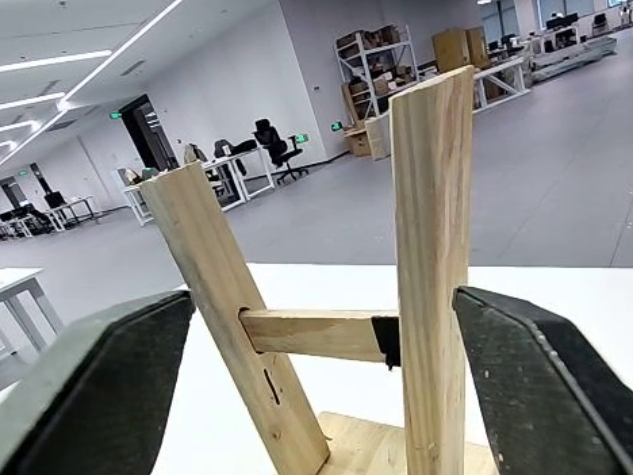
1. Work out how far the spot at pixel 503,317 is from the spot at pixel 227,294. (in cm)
They're about 15.3 cm apart.
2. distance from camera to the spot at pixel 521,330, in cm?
Roughly 6.9 cm.
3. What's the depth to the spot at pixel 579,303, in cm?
Roughly 36.4 cm.
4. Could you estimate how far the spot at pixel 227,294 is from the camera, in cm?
It's 20.5 cm away.
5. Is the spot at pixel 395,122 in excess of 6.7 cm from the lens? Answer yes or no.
Yes.
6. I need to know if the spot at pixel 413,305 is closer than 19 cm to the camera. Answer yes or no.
Yes.
